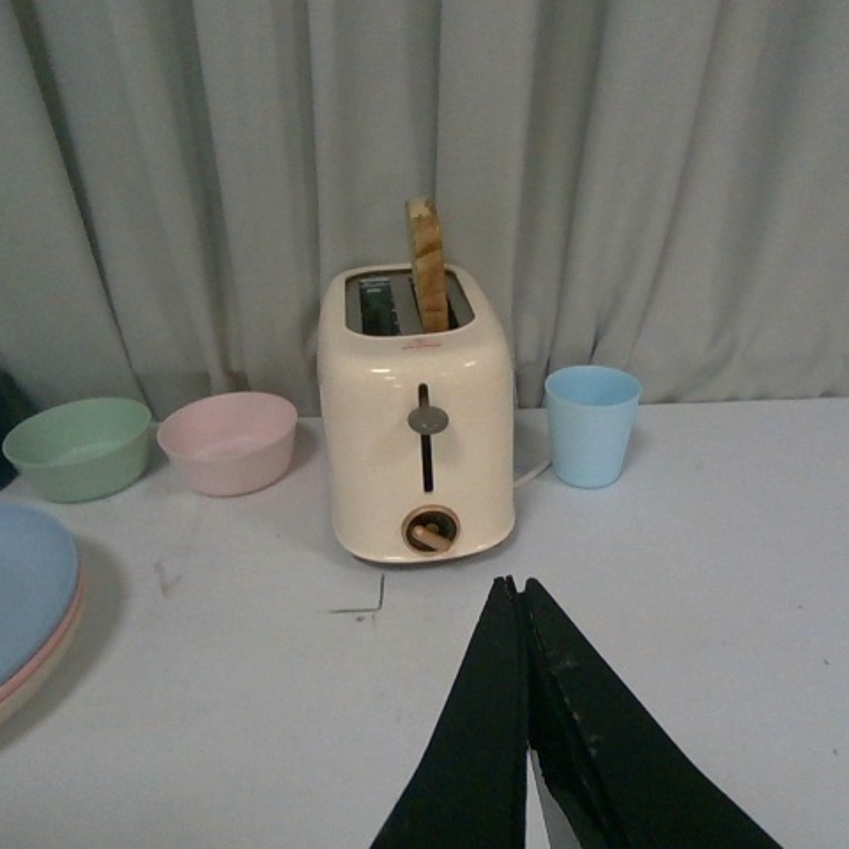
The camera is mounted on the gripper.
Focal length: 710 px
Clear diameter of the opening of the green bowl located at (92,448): 11 centimeters
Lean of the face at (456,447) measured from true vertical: 3°
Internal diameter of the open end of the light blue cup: 7 centimeters
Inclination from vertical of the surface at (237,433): 36°
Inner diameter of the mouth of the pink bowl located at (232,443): 11 centimeters
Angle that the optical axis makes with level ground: 30°
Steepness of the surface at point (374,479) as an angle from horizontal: 87°
